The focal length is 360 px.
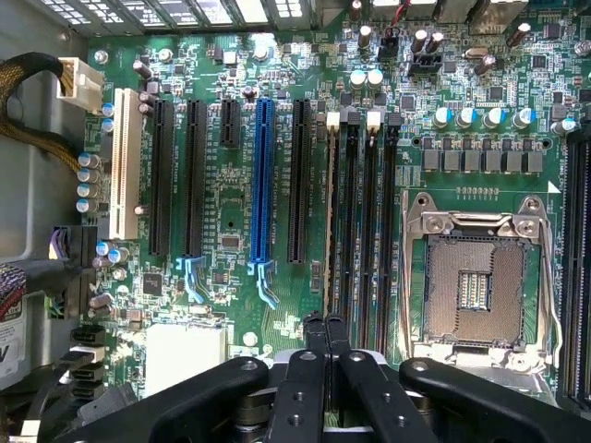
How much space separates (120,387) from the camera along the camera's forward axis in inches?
6.86

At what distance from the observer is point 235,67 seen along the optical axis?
0.691 ft

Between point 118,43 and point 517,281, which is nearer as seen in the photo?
point 517,281

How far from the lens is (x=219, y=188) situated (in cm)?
21.2

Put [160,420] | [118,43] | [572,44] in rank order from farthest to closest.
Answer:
[118,43] > [572,44] > [160,420]

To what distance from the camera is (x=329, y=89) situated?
0.669 ft

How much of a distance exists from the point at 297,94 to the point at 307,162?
40 millimetres

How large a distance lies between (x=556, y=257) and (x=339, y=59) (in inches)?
6.22

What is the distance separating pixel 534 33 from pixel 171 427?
0.239 m

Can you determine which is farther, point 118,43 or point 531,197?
point 118,43

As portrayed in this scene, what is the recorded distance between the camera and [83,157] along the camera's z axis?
213mm

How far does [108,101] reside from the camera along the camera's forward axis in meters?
0.220

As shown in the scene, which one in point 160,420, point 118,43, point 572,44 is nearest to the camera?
point 160,420

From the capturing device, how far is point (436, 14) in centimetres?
19.2

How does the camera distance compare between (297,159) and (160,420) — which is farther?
(297,159)

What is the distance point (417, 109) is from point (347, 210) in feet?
0.221

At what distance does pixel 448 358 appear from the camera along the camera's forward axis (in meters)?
0.192

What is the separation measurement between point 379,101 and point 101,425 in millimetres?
188

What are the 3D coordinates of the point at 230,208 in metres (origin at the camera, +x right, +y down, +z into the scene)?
(-0.037, -0.010, 0.211)

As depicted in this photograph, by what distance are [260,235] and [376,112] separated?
0.292 feet

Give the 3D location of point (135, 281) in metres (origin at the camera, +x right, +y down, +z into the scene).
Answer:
(-0.096, 0.034, 0.219)

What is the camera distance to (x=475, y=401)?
86 mm

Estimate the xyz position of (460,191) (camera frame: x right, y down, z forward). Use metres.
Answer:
(0.089, -0.018, 0.194)
